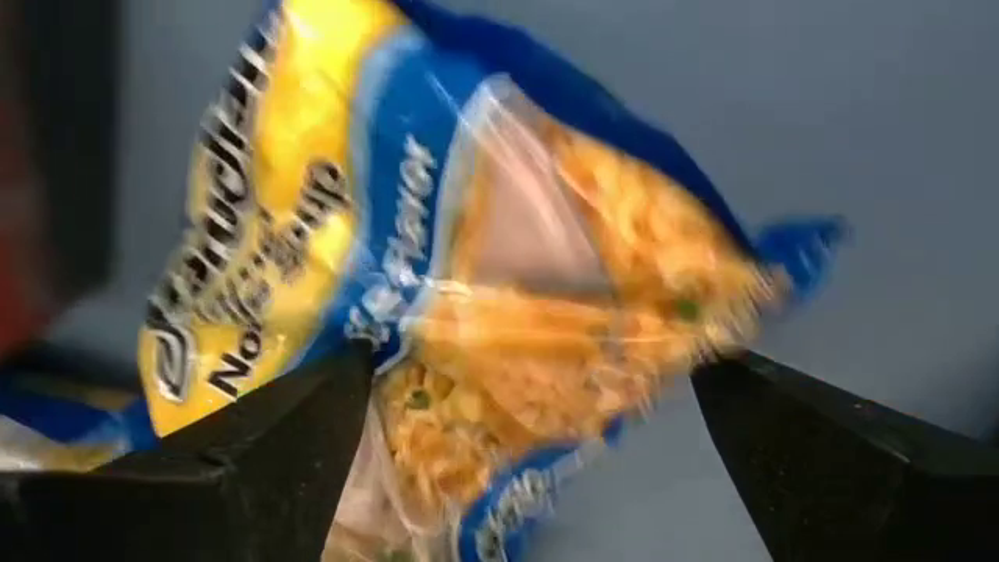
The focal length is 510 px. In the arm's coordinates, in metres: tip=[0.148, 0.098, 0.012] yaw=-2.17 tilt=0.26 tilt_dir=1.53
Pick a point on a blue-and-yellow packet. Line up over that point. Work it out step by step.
Blue-and-yellow packet: pixel (470, 234)
Where the gripper would land: (546, 365)
Error right in the image ~ -0.015 m
Error up in the image ~ 0.030 m
Image right, in the arm's axes = (cos(yaw), sin(yaw)) = (cos(-2.17), sin(-2.17)) = (-0.564, -0.826)
Image up, in the arm's axes = (-sin(yaw), cos(yaw)) = (0.826, -0.564)
Move = error right * image right + error up * image up = -0.015 * (-0.564, -0.826) + 0.030 * (0.826, -0.564) = (0.033, -0.005) m
New position = tip + move = (0.148, 0.098) + (0.033, -0.005) = (0.181, 0.093) m
Length of the move = sqrt(0.033**2 + (-0.005)**2) = 0.033 m
Lined up already (within 0.02 m)? 0.033 >= 0.02, so no
